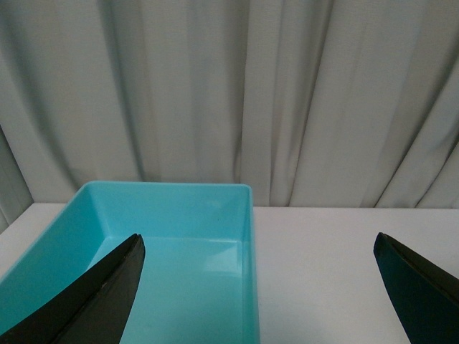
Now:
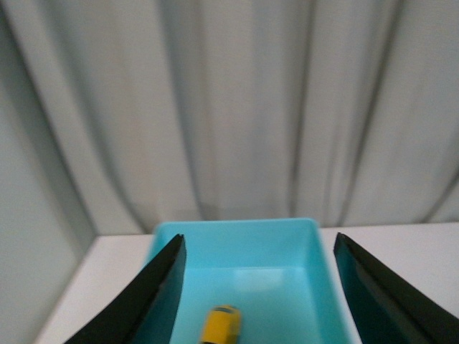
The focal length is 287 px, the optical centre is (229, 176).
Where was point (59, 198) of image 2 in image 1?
out of view
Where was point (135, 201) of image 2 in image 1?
[73, 166]
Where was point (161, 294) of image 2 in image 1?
on the gripper
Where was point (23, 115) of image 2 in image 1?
out of view
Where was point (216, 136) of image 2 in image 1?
[155, 96]
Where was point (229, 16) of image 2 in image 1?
out of view
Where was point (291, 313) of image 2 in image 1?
[218, 283]
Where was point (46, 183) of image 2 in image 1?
out of view
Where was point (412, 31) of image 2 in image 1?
out of view
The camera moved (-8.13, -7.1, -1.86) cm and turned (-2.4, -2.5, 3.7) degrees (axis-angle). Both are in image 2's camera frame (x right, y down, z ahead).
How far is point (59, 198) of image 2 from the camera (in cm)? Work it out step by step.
Same point in image 1: out of view, so can't triangulate
Depth ≈ 49.6 cm
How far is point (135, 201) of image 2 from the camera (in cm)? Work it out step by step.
Same point in image 1: (73, 166)
Lens distortion: small
Corrected for the turn = (73, 166) rotated by (2.4, 2.5, -3.7) degrees = (88, 164)
Parallax in x = 88 − 135 = -47 px
Pixels from centre = 88 − 229 = -141 px
Depth = (focal length × move right − pixels from centre × move ahead) / parallax = (287 × (-8.13) − (-141) × (-1.86)) / (-47) = (-2333.31 − 262.26) / (-47) = -2595.57 / (-47) = 55.2 cm
